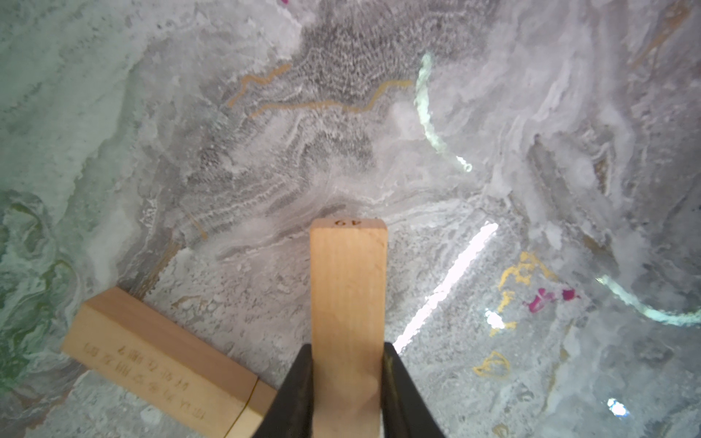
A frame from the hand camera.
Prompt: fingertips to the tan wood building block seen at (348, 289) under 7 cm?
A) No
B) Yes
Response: B

